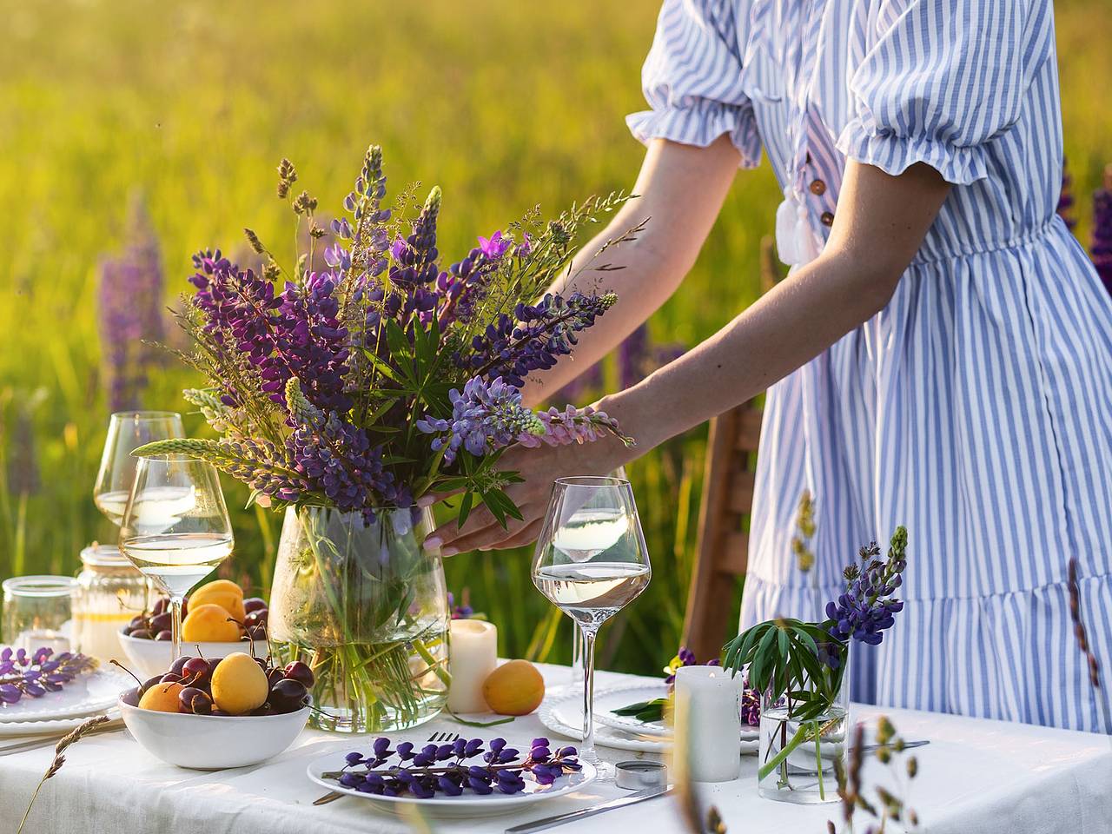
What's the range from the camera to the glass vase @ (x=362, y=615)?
166 cm

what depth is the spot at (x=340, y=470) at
161 cm

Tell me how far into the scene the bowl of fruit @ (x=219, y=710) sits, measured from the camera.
157 cm

